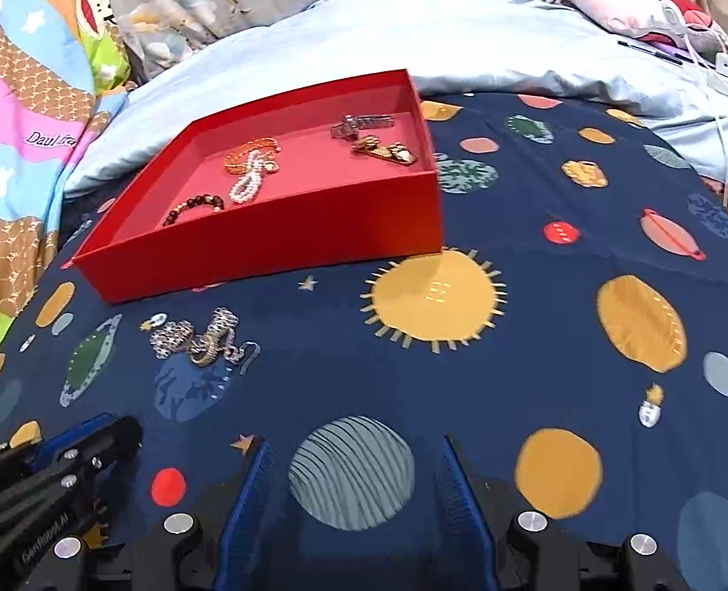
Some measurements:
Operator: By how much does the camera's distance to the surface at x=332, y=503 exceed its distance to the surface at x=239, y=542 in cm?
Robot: 6.2
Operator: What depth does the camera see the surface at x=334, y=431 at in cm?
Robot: 15.6
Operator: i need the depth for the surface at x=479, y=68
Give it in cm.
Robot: 37.5
